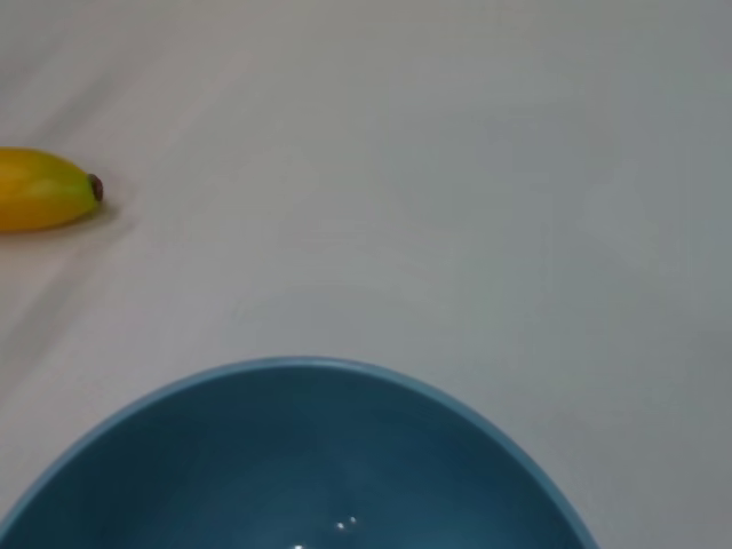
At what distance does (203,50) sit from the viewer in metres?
0.362

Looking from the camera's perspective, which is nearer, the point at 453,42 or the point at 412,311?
the point at 412,311

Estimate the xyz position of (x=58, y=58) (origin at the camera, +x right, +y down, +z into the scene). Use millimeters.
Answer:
(-172, -118, 381)

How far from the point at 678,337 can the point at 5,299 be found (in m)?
0.262

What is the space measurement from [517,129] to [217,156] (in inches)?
5.28

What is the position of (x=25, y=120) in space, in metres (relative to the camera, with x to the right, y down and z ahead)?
(-0.177, -0.079, 0.356)

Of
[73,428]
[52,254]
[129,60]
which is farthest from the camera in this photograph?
[129,60]

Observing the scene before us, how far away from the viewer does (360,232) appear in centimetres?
27.8

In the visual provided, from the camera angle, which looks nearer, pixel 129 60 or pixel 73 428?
pixel 73 428

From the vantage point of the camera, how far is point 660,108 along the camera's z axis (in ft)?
0.939

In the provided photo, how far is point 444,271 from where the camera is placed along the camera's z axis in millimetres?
261

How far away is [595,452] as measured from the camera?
0.707 ft

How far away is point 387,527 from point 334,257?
0.106 metres

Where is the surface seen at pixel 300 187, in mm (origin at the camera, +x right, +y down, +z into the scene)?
(-32, -38, 298)

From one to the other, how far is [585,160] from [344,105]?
112mm

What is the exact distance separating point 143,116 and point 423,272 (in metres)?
0.172

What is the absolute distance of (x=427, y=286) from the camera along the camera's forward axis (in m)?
0.259

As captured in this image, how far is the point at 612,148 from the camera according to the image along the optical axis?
279 millimetres

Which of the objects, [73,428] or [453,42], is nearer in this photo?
[73,428]

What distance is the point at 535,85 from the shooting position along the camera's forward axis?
30.6 centimetres

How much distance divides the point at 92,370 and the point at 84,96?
0.163 m

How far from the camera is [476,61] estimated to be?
32.1cm

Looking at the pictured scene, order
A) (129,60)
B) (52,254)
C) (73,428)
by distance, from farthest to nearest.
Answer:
(129,60), (52,254), (73,428)
